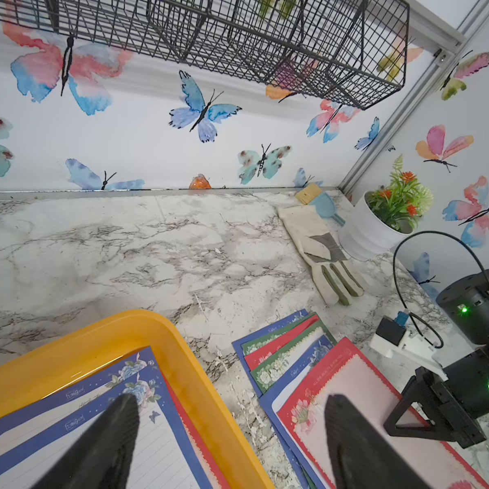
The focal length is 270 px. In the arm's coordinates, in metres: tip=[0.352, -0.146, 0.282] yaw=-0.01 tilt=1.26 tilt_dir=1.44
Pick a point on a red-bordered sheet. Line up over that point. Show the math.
Red-bordered sheet: pixel (267, 350)
Spot straight below the gripper: (136, 488)
Gap right in the picture ~ 0.161 m
Gap up in the picture ~ 0.160 m
Picture right, in the arm's axes = (cos(yaw), sin(yaw)) = (cos(-0.01), sin(-0.01)) = (1.000, -0.010)
Picture up, in the arm's axes = (-sin(yaw), cos(yaw)) = (0.010, 1.000)
Move = gap right * picture right + gap up * picture up = 0.161 * (1.000, -0.010) + 0.160 * (0.010, 1.000) = (0.163, 0.158) m
Goal = tip + move = (0.352, -0.146) + (0.163, 0.158) = (0.515, 0.012) m
Length of the move = sqrt(0.163**2 + 0.158**2) = 0.227 m
Lined up to begin with (within 0.02 m)? 0.227 >= 0.02, so no
